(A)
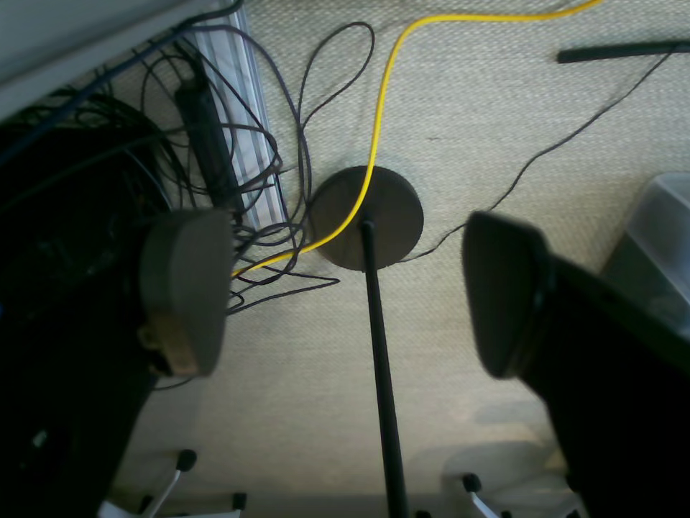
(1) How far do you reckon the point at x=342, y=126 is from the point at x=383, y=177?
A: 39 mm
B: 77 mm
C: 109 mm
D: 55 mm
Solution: C
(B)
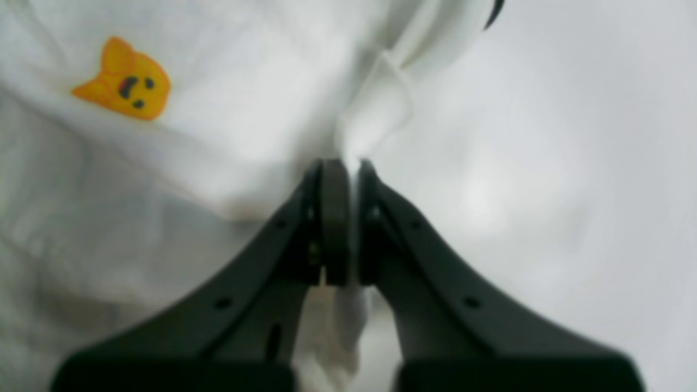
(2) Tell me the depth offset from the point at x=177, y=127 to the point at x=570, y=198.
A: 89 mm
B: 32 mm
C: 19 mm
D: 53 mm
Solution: B
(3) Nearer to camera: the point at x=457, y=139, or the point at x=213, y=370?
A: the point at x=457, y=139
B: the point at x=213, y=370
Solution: B
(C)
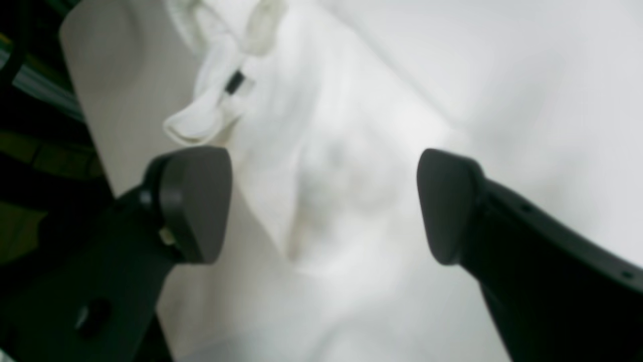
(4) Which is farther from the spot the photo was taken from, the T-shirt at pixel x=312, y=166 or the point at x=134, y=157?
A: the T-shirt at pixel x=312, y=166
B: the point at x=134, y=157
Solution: B
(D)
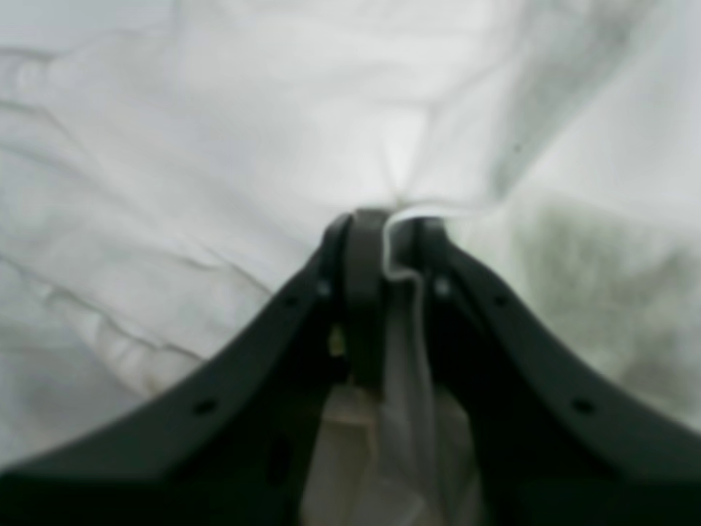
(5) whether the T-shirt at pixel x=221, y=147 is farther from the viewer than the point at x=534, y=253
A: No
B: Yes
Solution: B
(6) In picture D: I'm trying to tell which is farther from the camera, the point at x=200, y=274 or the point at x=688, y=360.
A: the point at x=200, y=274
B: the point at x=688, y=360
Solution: A
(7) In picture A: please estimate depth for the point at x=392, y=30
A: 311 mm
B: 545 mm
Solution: B
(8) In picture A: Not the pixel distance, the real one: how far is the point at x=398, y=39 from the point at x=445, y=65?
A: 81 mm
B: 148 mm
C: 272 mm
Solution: A
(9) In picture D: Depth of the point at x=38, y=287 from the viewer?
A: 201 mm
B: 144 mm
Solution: B
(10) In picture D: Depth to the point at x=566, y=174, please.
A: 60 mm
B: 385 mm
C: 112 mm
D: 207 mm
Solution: C
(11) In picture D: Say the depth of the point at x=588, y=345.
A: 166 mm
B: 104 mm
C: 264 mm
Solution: B
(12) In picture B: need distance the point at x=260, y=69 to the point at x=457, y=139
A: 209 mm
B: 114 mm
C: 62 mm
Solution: B
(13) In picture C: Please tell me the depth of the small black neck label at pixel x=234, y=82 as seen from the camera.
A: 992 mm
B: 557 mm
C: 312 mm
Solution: C
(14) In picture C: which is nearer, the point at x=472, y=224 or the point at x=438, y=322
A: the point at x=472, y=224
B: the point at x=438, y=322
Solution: A
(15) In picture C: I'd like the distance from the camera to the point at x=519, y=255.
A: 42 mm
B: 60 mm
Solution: B
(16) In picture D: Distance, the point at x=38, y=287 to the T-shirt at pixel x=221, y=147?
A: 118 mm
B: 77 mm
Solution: B
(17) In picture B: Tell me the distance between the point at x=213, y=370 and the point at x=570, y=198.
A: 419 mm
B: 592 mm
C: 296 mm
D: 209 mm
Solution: D
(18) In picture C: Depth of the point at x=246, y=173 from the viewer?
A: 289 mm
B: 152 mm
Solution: A
